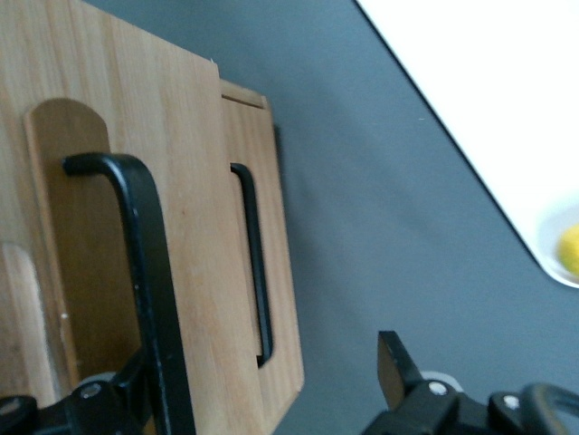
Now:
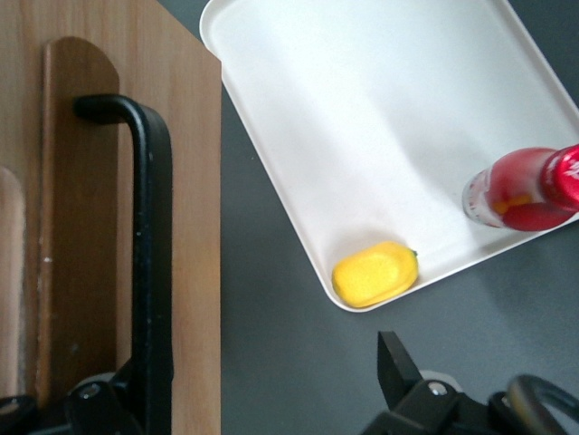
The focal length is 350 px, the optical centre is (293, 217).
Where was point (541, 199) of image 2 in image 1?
out of view
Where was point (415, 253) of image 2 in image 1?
out of view
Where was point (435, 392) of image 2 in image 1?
on the gripper
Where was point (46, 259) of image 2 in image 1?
moved
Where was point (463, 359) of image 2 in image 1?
out of view
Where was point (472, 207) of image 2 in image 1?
out of view
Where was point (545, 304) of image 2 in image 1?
out of view
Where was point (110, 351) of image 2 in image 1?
moved
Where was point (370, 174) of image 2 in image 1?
out of view
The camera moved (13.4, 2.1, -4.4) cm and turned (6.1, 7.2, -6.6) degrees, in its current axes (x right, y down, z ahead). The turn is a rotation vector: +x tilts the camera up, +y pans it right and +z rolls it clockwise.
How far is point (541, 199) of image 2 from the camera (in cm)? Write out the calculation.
Same point in image 1: out of view, so can't triangulate
Depth by eye ≈ 16.9 cm
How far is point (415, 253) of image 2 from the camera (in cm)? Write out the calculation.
Same point in image 1: out of view, so can't triangulate
Depth by eye ≈ 32.9 cm
